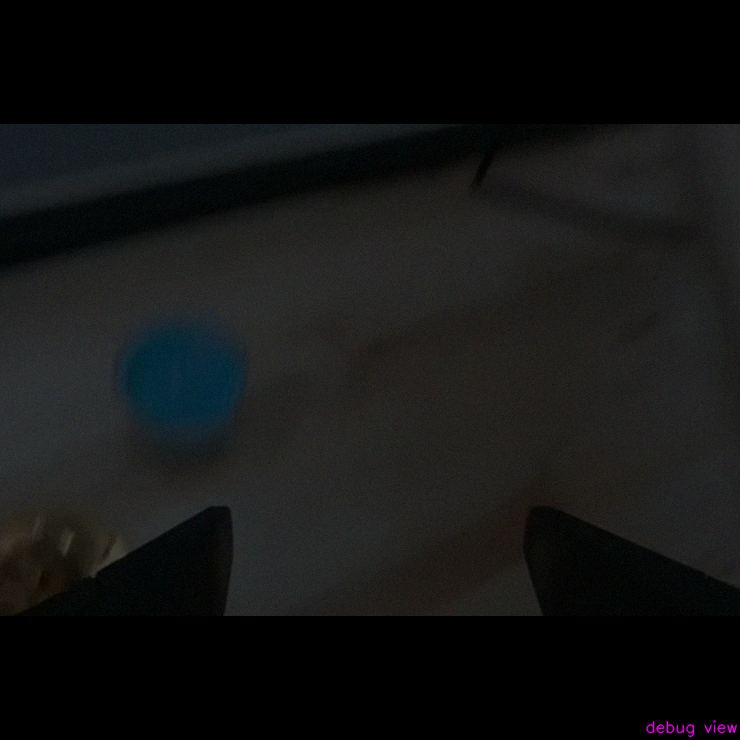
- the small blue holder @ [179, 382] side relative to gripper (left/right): left
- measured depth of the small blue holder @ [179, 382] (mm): 219
